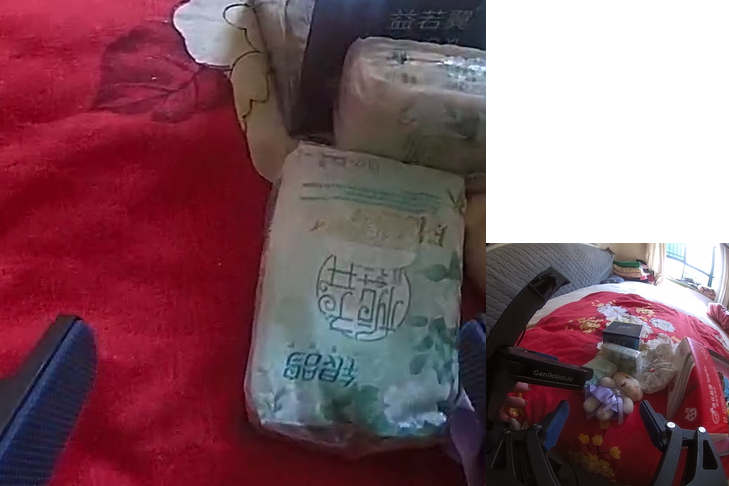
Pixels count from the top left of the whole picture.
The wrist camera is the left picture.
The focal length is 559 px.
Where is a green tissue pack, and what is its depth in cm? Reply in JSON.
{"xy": [359, 309], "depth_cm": 13.1}
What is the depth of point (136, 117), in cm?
16.0
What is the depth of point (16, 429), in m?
0.076
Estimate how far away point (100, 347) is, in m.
0.134
